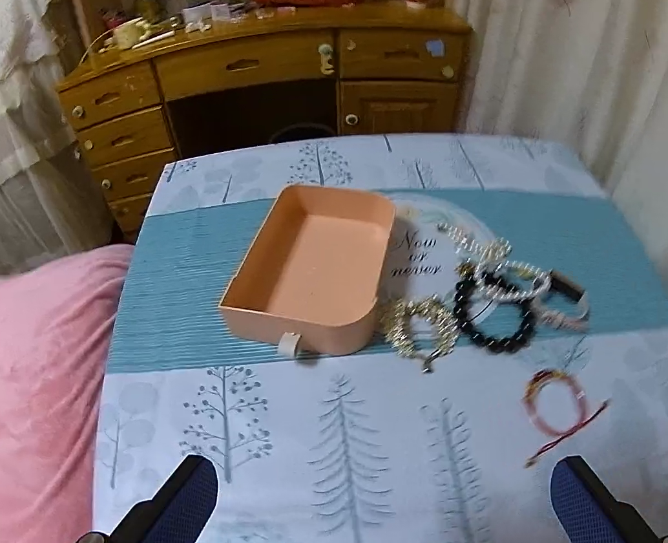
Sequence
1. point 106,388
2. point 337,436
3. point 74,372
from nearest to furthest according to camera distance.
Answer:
1. point 337,436
2. point 106,388
3. point 74,372

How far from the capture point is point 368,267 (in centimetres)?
41.0

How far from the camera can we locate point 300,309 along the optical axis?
0.38m

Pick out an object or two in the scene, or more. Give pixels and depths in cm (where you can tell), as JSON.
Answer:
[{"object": "black bead bracelet", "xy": [495, 313]}, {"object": "empty peach tray", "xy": [311, 275], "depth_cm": 41.0}, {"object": "pearl strand", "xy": [502, 271]}, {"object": "gold bracelet", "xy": [422, 326]}, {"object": "red cord bracelet", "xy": [557, 410]}, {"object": "white wristband", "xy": [566, 304], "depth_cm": 37.1}]

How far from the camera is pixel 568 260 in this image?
0.41 meters

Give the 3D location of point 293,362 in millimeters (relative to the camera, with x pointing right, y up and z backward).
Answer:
(-37, -80, -347)

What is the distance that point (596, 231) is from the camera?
17.53 inches

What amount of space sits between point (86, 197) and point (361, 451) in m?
1.37

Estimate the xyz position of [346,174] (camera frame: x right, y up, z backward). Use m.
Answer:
(0.015, 0.130, -0.521)

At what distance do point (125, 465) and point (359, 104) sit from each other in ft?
3.39

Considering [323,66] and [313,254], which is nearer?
[313,254]

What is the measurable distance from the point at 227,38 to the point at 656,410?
113.9cm

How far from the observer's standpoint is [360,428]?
0.30 metres

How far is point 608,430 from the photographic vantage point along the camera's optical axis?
27.8 cm

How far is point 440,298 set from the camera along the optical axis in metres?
0.38

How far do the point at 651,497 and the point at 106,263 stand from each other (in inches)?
32.93

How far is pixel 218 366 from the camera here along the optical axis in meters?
0.35

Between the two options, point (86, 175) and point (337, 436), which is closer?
point (337, 436)
